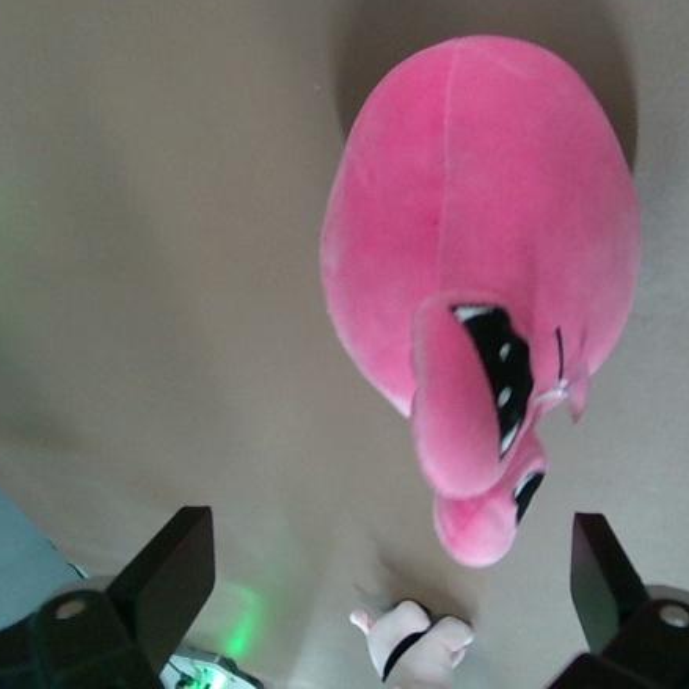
Along the gripper's forward direction, how far do the fingertips have left to the pink toy at (481, 233), in inches? Reply in plain English.
Approx. 2.0 inches.
how far sideways is the pink toy at (481, 233) from the tool tip
Measure in inches. Reply in plain English.
1.1 inches right to line up with the pink toy at (481, 233).
